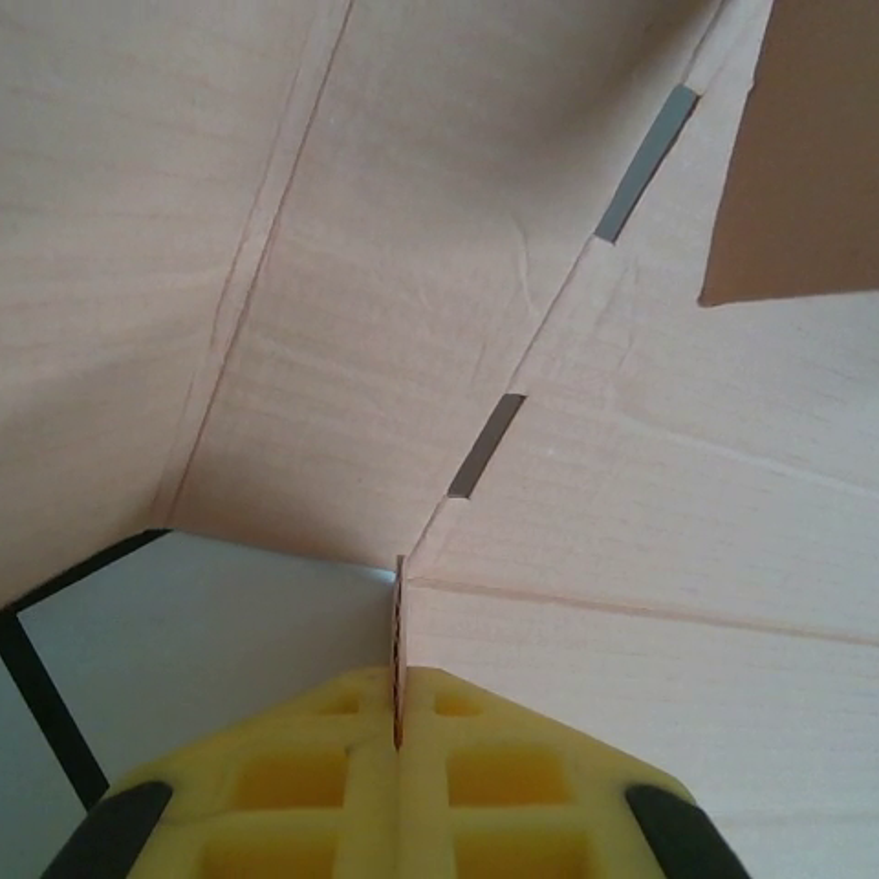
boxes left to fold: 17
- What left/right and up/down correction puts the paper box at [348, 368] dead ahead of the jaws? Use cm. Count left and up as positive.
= (+0.7, +3.1)
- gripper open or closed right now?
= The gripper is closed, with its two fingers together around a thin edge.
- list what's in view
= Creased tan cardboard with two slots, a darker brown cardboard flap, yellow gripper fingers with black parts, and a pale surface with black lines.
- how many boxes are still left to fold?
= 17 boxes
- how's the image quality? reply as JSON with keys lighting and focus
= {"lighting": "dim and uneven, with soft shadows", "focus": "slightly soft"}
